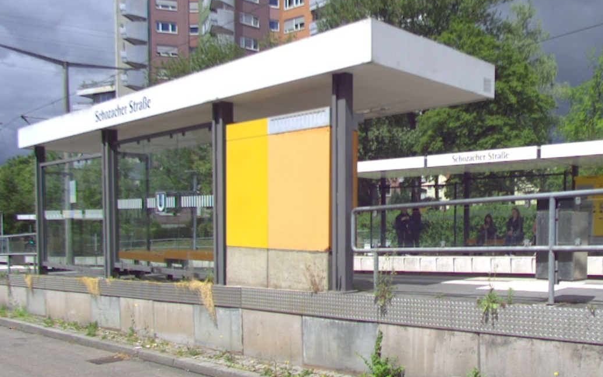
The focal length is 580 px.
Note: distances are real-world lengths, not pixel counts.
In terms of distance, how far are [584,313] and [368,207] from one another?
2.52m

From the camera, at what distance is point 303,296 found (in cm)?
657

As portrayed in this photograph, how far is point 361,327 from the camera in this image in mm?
5859

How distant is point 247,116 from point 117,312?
4.01m

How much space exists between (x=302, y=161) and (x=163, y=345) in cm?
380

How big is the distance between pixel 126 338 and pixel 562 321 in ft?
23.9

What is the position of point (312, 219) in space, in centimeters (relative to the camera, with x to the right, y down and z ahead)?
(13, 34, 657)

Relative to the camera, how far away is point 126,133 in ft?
36.8

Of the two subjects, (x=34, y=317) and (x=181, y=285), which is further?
(x=34, y=317)

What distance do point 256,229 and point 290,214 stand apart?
27.9 inches

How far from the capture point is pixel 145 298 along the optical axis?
372 inches

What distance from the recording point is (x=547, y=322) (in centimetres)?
427

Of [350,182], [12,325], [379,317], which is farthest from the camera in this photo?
[12,325]

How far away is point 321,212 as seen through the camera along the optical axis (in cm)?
646

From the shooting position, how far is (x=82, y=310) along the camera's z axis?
451 inches

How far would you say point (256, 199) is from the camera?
7419 mm

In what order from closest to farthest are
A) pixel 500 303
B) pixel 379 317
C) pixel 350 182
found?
pixel 500 303 → pixel 379 317 → pixel 350 182

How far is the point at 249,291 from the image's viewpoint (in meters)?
7.33

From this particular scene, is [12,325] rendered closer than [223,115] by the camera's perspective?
No

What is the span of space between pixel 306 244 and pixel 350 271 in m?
0.72

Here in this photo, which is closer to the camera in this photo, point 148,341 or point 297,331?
point 297,331

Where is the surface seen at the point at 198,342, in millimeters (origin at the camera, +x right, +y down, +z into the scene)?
(-1417, 2073, 8212)

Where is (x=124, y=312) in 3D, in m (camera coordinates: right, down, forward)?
(-2.91, 2.01, 10.09)
